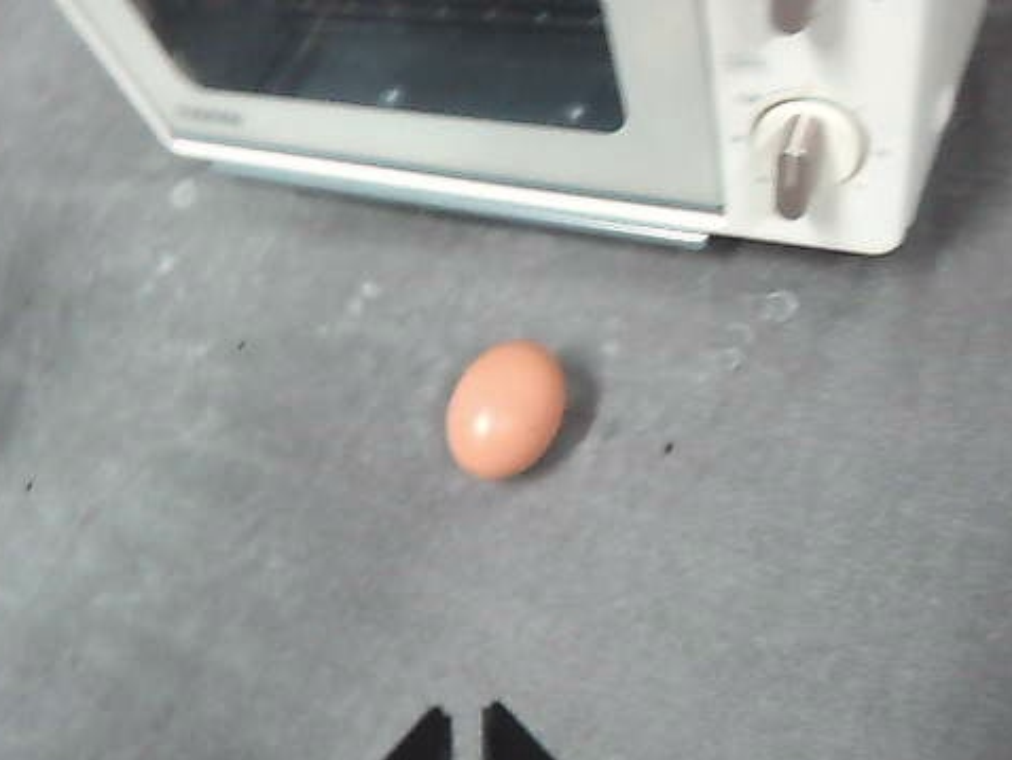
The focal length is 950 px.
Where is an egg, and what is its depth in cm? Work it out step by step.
Pixel: (509, 403)
Edges: (506, 344), (506, 477)
Span in pixels = 477 - 344 = 133 px
Real span: about 5.3 cm
Depth = focal length * real span / span in pixels = 950 * 5.3 / 133 = 37.9 cm
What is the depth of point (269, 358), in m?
0.456
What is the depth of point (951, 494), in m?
0.334
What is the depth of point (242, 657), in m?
0.387
